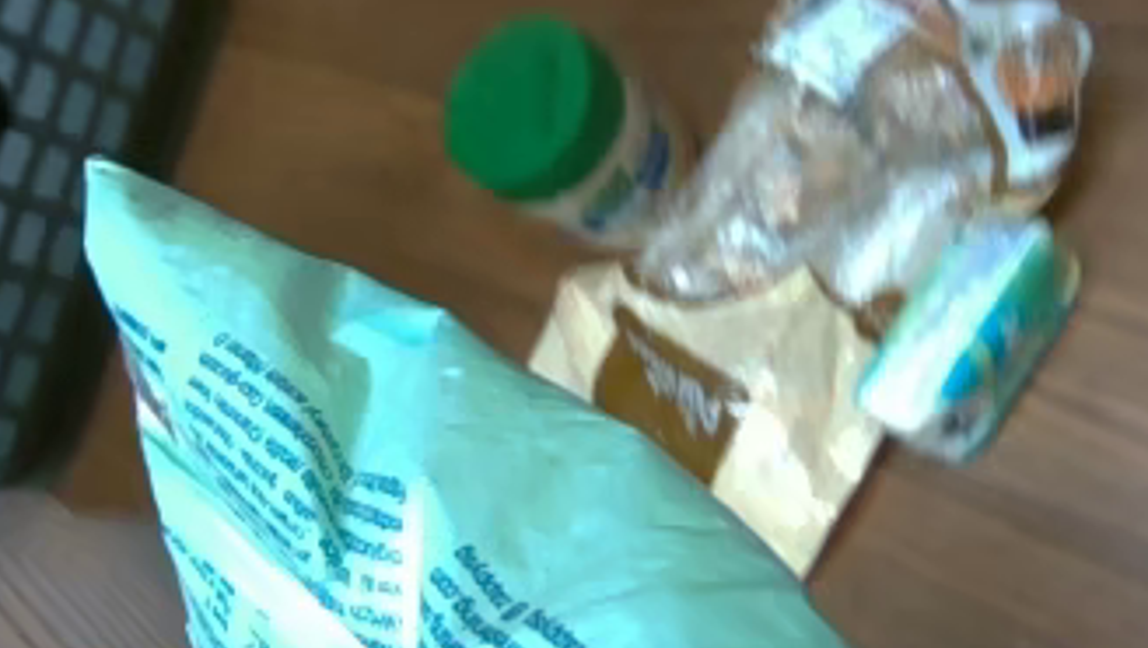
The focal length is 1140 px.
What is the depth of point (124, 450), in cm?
62.8
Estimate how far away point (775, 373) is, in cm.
39.1
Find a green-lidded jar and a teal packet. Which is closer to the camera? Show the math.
Green-lidded jar: at (561, 138), depth: about 39.0 cm
Teal packet: at (477, 583), depth: about 7.9 cm
Depths: 7.9 < 39.0
Closer to the camera: teal packet
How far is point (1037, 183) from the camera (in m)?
0.364
